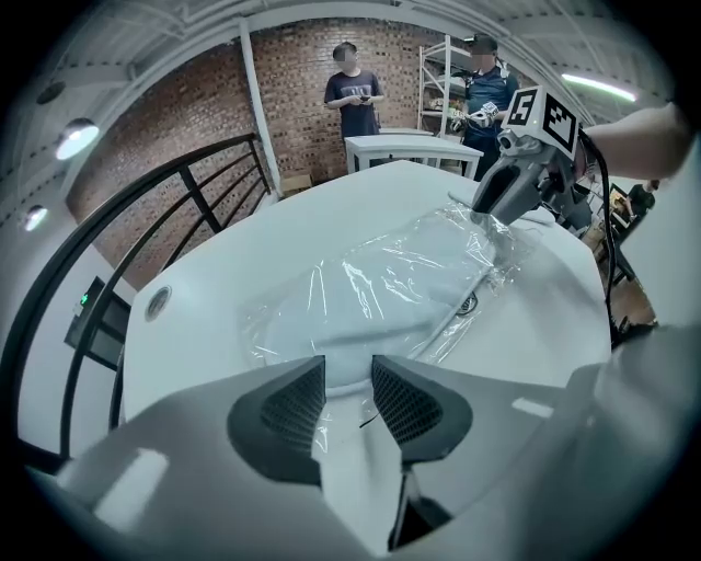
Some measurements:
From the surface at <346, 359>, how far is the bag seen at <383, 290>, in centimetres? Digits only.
7.0
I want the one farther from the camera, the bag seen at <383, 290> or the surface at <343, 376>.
bag seen at <383, 290>
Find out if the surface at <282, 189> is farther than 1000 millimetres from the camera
Yes.
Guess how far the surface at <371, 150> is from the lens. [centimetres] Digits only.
73.1
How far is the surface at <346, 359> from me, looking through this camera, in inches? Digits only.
4.9
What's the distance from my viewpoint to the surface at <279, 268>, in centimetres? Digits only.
19.0
